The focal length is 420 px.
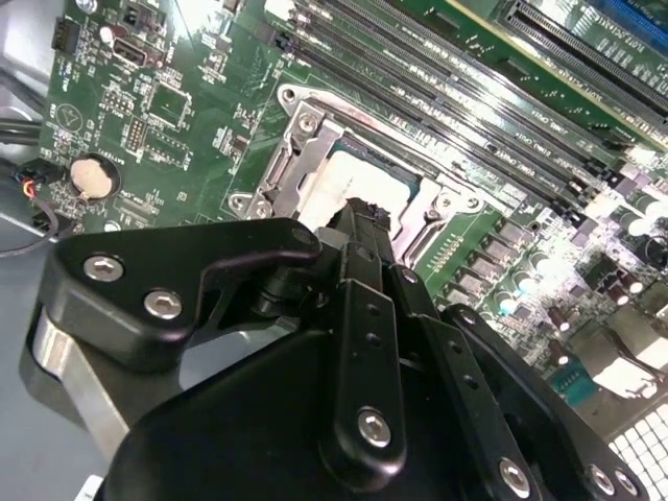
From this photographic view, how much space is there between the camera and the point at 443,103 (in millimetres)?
168

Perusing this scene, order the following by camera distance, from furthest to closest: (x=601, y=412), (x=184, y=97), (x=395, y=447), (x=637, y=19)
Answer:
(x=601, y=412) > (x=184, y=97) > (x=637, y=19) > (x=395, y=447)

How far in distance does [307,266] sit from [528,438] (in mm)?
66

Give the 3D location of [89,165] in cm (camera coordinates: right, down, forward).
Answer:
(-11.2, -3.8, 19.0)

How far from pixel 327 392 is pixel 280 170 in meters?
0.130

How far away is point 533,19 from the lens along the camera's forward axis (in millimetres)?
145

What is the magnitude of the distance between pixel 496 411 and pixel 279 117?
0.143 metres

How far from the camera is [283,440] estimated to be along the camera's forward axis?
0.061 meters

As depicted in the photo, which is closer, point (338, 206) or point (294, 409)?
point (294, 409)

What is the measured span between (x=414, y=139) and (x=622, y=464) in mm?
131

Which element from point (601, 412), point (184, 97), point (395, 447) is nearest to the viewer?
point (395, 447)

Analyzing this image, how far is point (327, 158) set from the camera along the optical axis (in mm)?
178

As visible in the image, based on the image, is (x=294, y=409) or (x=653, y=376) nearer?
(x=294, y=409)

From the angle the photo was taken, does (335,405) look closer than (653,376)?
Yes

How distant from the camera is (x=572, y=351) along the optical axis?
215 millimetres

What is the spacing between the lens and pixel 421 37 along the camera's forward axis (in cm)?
15.6

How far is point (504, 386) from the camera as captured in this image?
0.101 metres

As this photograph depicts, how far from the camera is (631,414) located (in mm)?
194

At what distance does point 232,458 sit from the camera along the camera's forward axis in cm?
5.6

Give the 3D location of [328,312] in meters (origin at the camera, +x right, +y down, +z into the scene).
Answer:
(-0.001, 0.015, 0.097)

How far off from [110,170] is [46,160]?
0.115ft

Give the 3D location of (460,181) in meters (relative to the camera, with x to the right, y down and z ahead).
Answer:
(0.057, -0.030, 0.183)

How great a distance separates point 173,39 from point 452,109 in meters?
0.117
